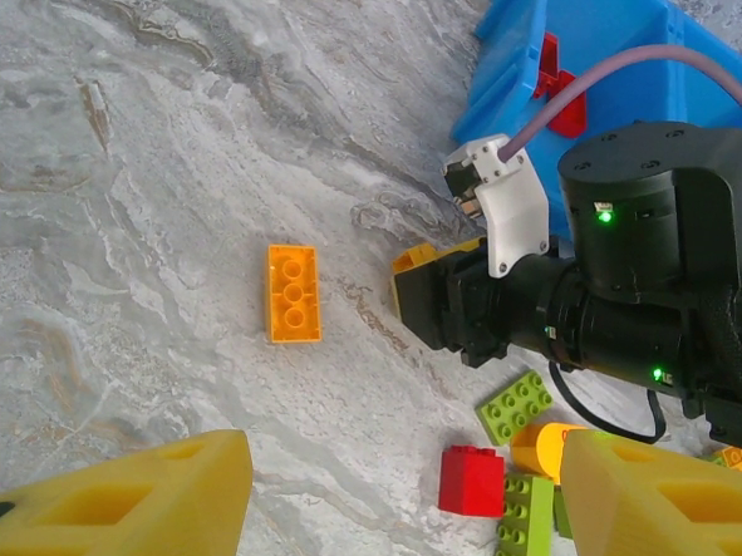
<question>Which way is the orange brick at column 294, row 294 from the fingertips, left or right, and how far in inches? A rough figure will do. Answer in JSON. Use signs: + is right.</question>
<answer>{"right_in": -3}</answer>
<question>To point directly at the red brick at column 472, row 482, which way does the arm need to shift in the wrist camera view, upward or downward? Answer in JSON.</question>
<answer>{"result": "down"}</answer>
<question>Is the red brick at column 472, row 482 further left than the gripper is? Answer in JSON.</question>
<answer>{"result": false}</answer>
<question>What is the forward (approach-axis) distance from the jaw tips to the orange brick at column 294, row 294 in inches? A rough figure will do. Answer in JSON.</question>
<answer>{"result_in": 8}</answer>
